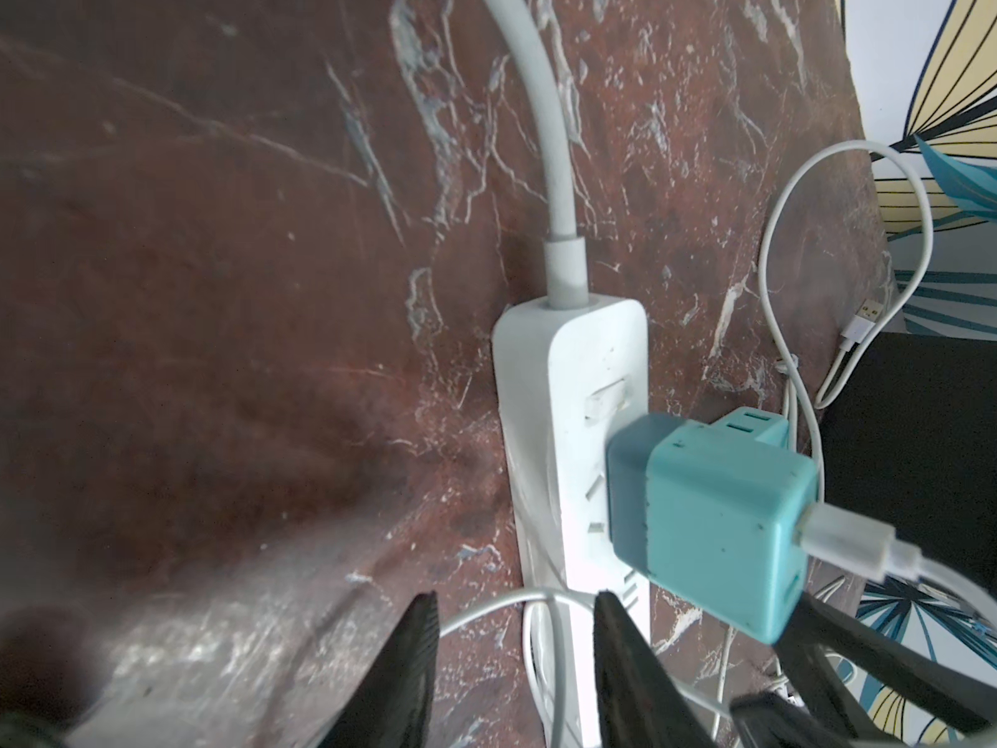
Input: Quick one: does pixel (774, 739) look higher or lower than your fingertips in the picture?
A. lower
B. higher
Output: A.
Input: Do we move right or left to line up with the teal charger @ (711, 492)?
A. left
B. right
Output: B.
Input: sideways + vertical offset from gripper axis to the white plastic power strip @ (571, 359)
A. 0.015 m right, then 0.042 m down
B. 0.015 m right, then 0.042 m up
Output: B.
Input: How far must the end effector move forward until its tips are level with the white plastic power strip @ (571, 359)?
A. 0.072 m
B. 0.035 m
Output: B.
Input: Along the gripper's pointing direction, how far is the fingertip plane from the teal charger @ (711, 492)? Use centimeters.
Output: 1.4 cm
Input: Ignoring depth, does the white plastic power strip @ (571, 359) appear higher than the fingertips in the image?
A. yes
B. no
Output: A.
